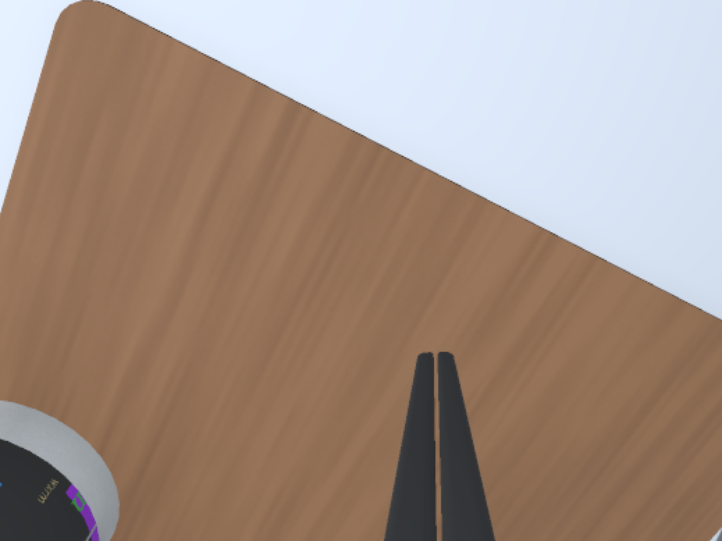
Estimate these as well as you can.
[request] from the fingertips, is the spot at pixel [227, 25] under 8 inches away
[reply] Yes
